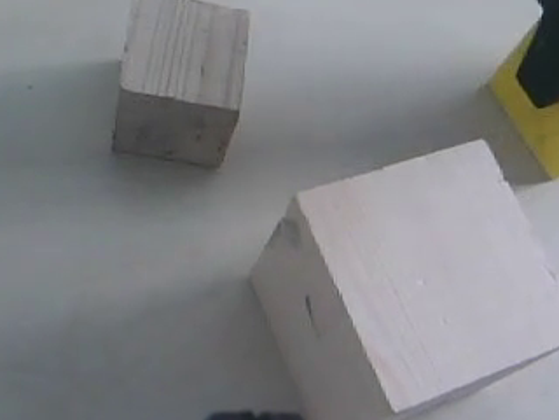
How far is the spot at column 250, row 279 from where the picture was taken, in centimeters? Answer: Approximately 36.4 cm.
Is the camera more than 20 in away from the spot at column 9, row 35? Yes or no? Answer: No.
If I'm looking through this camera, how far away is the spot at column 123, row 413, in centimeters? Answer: Approximately 32.8 cm.
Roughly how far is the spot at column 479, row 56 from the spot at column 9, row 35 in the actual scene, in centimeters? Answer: Approximately 23.1 cm.
